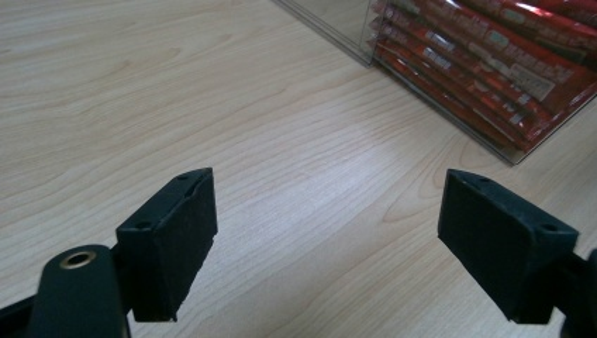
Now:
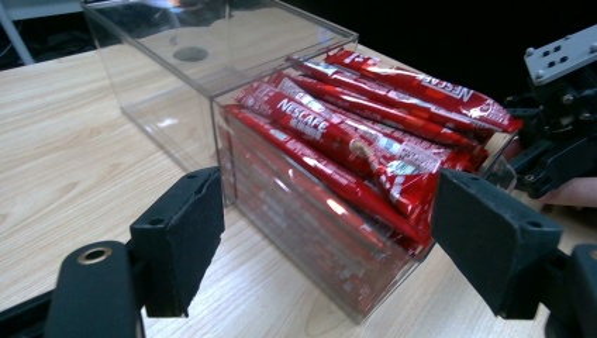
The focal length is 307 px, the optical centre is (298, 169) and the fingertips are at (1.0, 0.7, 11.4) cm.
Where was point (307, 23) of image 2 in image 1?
out of view
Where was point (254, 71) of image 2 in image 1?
out of view
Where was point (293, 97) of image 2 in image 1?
out of view
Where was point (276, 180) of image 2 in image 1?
[460, 7]
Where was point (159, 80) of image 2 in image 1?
out of view
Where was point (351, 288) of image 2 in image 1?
[520, 120]
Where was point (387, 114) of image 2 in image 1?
out of view
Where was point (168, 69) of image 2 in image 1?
out of view
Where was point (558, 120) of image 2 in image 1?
out of view
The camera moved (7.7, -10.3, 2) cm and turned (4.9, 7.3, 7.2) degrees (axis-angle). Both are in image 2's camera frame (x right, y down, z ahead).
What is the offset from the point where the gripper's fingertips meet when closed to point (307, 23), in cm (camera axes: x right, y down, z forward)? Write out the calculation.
Match in image 1: out of view, so can't triangulate
Depth ≈ 28.4 cm
Right of the camera = (x - centre x) · depth / focal length = (307 - 298) · 28.4 / 307 = 0.8 cm
Down from the camera = (y - centre y) · depth / focal length = (23 - 169) · 28.4 / 307 = -13.5 cm
From the fingertips = (right, down, depth) - fingertips = (0.8, -13.5, 28.4) - (1.0, 0.7, 11.4) = (-0.2, -14.2, 17.0) cm
Between the fingers? no
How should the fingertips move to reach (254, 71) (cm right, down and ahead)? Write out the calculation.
Match in image 1: out of view, so can't triangulate
Depth ≈ 21.0 cm
Right of the camera = (x - centre x) · depth / focal length = (254 - 298) · 21.0 / 307 = -3.0 cm
Down from the camera = (y - centre y) · depth / focal length = (71 - 169) · 21.0 / 307 = -6.7 cm
From the fingertips = (right, down, depth) - fingertips = (-3.0, -6.7, 21.0) - (1.0, 0.7, 11.4) = (-4.0, -7.4, 9.6) cm
Between the fingers? no
